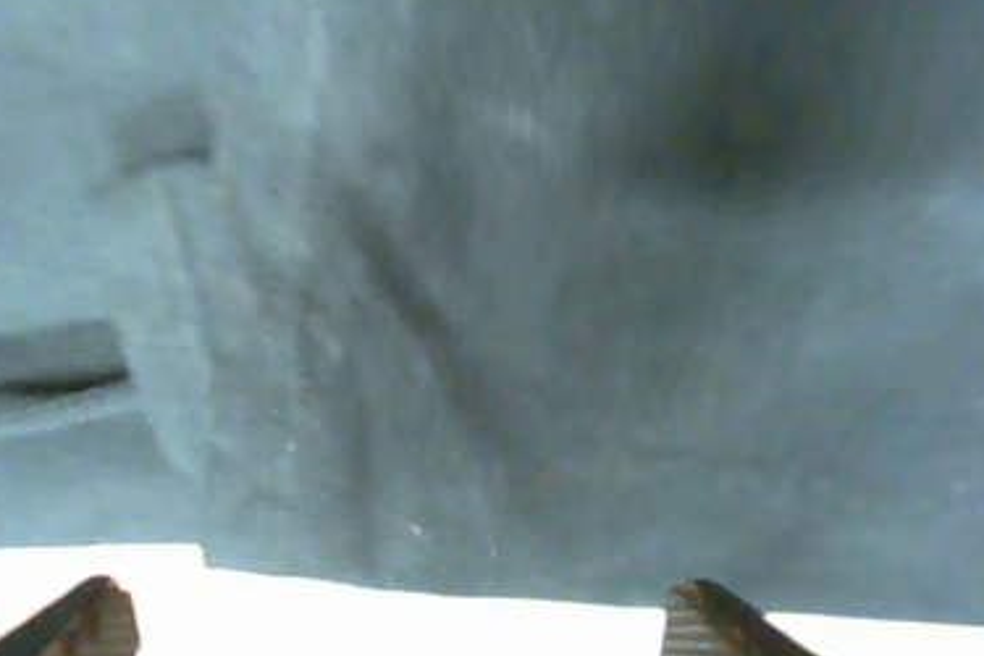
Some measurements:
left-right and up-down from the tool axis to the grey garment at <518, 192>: 2 cm right / 2 cm up
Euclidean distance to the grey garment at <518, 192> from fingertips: 10 cm
